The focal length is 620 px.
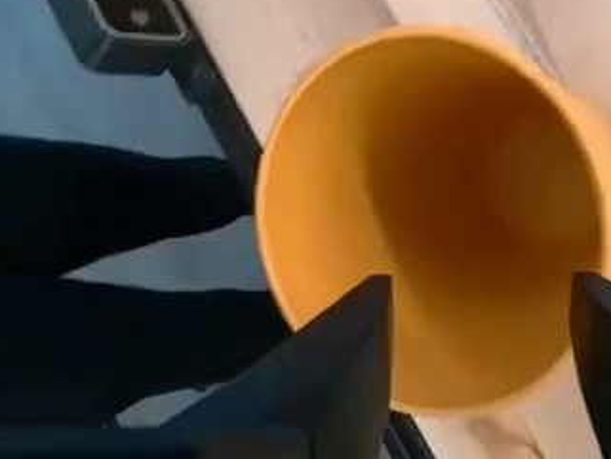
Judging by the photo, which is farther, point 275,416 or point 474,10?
point 474,10

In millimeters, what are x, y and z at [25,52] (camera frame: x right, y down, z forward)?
(-731, -476, 1782)

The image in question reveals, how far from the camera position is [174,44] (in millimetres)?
306

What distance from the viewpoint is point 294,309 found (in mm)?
161

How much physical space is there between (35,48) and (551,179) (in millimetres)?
1783

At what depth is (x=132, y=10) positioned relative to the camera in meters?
0.303

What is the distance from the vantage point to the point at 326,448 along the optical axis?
6.5 centimetres

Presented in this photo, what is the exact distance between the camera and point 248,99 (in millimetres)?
324

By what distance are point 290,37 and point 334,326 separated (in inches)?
9.60

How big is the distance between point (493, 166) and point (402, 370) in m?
0.117

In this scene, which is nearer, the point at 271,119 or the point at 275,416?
the point at 275,416

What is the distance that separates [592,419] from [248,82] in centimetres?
26.6

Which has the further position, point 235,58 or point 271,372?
point 235,58

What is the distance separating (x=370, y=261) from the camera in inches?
7.45

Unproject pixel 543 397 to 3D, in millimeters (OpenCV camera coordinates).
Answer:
(100, 71, 250)

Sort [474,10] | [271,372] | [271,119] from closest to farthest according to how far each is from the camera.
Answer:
[271,372]
[474,10]
[271,119]

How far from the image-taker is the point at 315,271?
0.170m

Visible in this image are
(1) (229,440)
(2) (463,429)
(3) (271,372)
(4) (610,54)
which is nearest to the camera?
(1) (229,440)

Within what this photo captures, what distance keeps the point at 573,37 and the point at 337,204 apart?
121 millimetres

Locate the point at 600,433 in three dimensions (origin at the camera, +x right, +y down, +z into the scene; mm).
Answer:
(44, 31, 87)

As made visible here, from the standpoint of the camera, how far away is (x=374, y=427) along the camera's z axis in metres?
0.089

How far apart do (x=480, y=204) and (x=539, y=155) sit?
0.102 feet

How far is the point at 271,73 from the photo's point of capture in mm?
313
